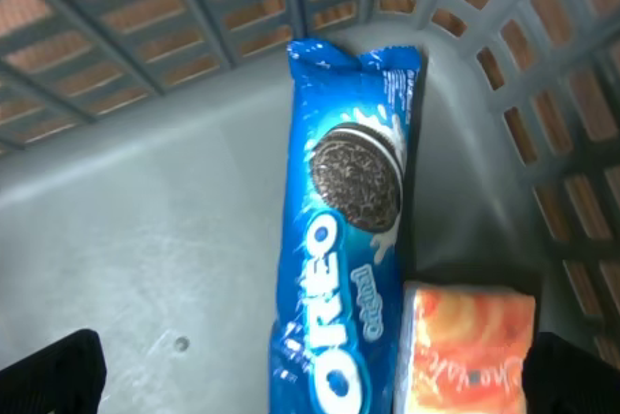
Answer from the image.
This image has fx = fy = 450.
Query: Check whether the large grey plastic basket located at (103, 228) lies right of the TCP. Answer yes or no.
Result: no
Query: gripper has to go right for the blue biscuit packet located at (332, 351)? Answer yes or no.
Result: yes
Query: The large grey plastic basket: how far in front of the fingers, along the direction the hand points (inches)?
Result: roughly 4.8 inches
